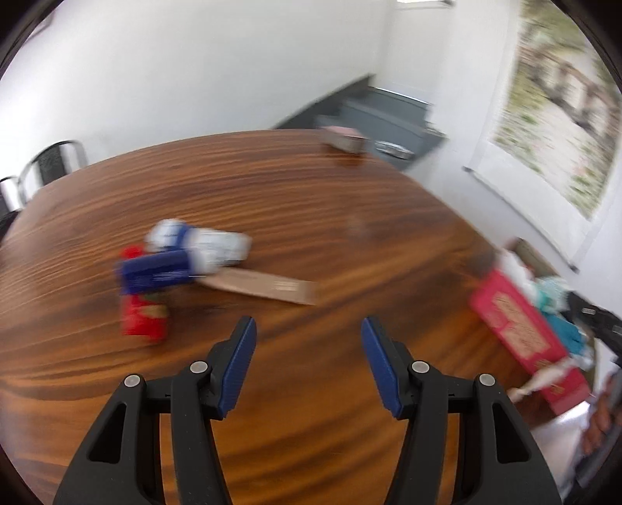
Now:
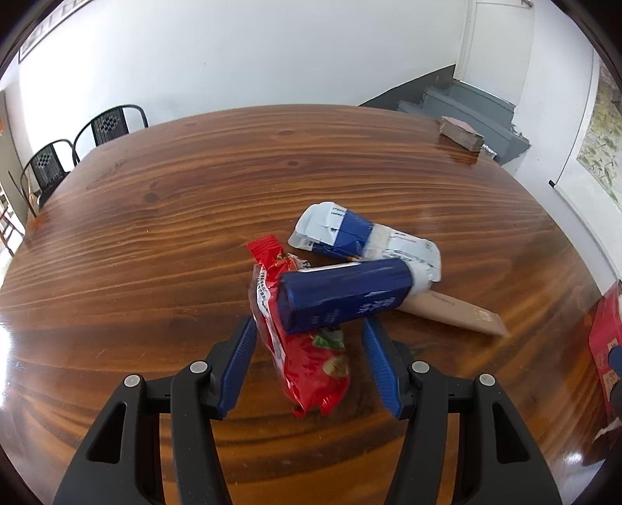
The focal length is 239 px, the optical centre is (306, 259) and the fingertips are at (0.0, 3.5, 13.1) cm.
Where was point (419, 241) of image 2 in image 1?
[223, 234]
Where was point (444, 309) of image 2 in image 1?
[235, 282]
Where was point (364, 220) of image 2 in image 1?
[187, 226]
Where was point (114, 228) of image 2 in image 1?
[48, 256]
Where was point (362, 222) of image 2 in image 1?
[184, 228]
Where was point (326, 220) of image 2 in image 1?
[165, 231]
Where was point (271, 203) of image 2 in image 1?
[148, 226]
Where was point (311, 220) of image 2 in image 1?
[155, 232]
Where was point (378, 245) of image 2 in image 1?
[190, 241]
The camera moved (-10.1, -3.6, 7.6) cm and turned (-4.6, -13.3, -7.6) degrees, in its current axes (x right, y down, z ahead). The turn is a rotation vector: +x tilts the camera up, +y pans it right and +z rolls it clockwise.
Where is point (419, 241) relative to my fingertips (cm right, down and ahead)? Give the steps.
Same point in image 1: (223, 234)
Lens distortion: too large to triangulate
Estimated depth: about 15.1 cm
Right of the camera: about 7.8 cm
Down from the camera: about -1.2 cm
From the fingertips = (right, down, depth) - fingertips = (7.8, -1.2, 15.1) - (0.0, 3.5, 13.1) = (7.8, -4.7, 2.0) cm
Is that point where the fingertips would close? no
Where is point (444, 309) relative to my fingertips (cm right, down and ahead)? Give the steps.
Same point in image 1: (235, 282)
Lens distortion: too large to triangulate
Estimated depth: about 13.6 cm
Right of the camera: about 9.1 cm
Down from the camera: about 3.3 cm
From the fingertips = (right, down, depth) - fingertips = (9.1, 3.3, 13.6) - (0.0, 3.5, 13.1) = (9.1, -0.2, 0.5) cm
Is that point where the fingertips would close? no
